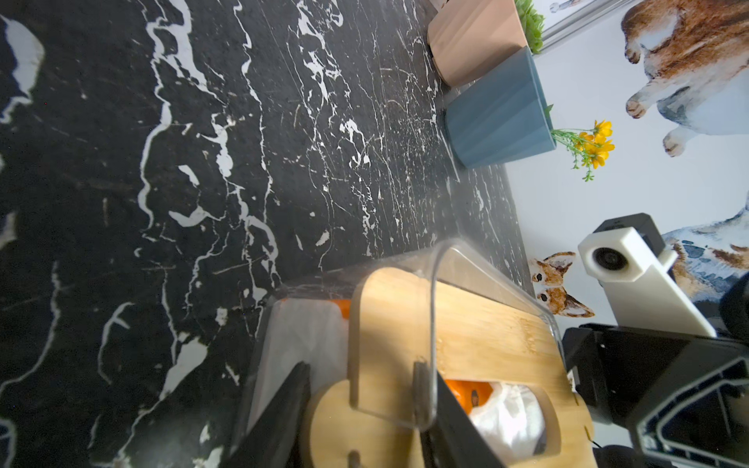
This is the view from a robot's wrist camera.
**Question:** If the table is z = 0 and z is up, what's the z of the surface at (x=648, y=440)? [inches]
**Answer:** 5.5 inches

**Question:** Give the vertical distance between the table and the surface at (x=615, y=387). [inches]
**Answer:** 5.0 inches

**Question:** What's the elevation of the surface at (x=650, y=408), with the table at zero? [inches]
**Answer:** 5.7 inches

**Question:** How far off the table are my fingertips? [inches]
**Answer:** 2.8 inches

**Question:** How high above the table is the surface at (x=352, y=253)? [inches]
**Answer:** 0.0 inches

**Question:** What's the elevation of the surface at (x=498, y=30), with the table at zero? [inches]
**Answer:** 3.9 inches

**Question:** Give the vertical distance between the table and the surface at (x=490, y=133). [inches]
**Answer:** 2.4 inches

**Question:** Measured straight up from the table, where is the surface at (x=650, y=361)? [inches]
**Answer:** 6.0 inches

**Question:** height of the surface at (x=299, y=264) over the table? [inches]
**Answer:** 0.0 inches

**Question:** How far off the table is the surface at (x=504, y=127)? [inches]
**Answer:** 3.1 inches

